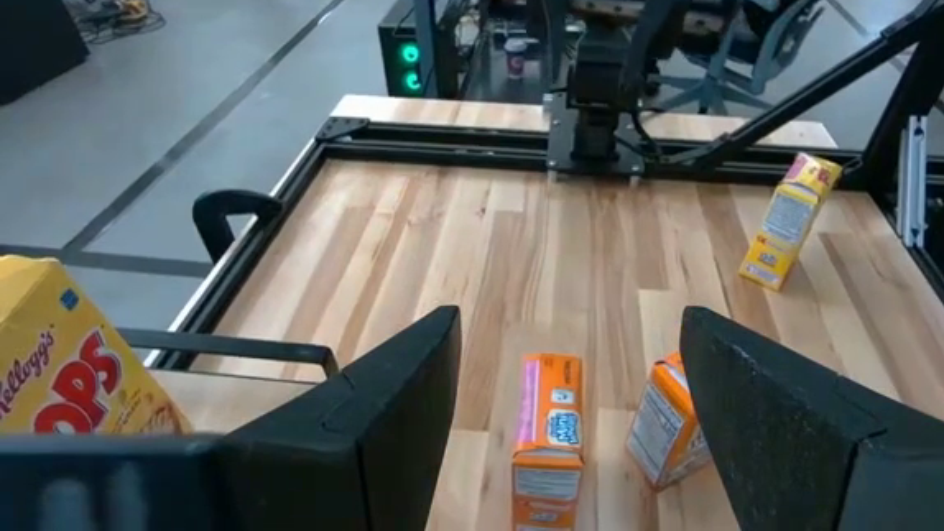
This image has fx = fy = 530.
Would moving the gripper 6 cm in its pointing direction leave it still before the orange box at pixel (550, 454)? True or false? true
